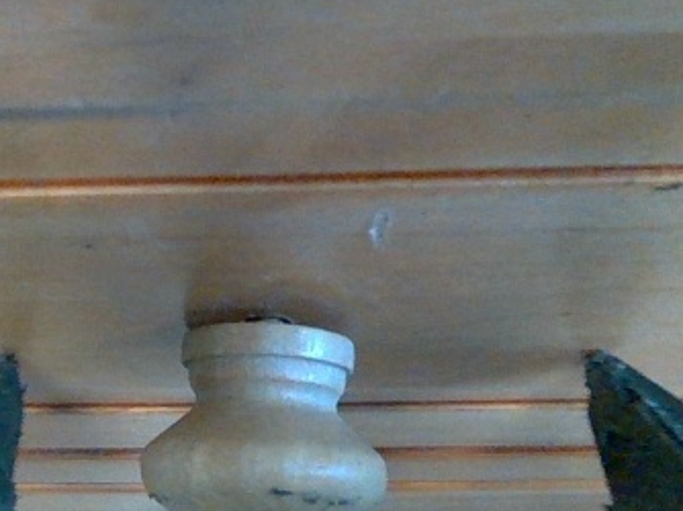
Relative to the gripper, how far over to the left or right is the knob (cm)? Answer in JSON. Count right as positive.
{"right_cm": -0.4}
How far is the knob from me, looking through this camera (cm)? Answer in JSON.
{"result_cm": 7.7}
